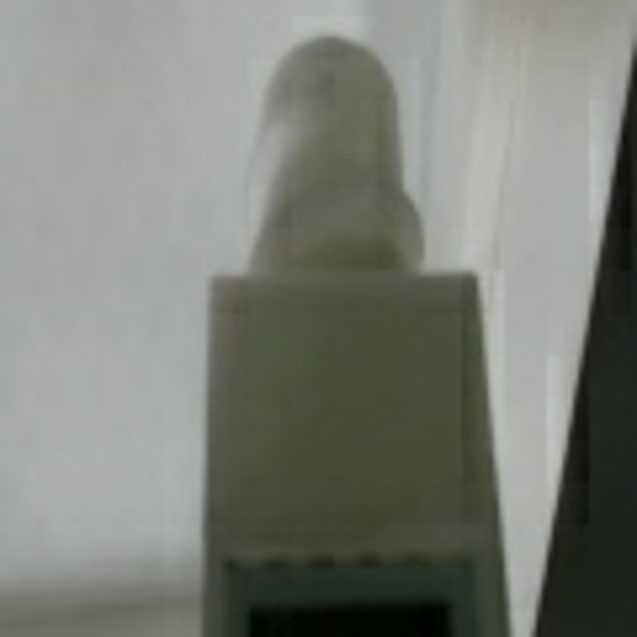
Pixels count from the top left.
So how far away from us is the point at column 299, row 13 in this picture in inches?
6.5

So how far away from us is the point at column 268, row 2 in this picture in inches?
6.4

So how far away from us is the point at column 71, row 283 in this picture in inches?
6.9

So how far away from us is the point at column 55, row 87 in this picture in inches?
6.4

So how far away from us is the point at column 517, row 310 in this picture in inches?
6.5

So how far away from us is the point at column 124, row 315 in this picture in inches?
7.1

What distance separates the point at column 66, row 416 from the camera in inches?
7.3

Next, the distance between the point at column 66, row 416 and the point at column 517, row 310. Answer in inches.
3.9

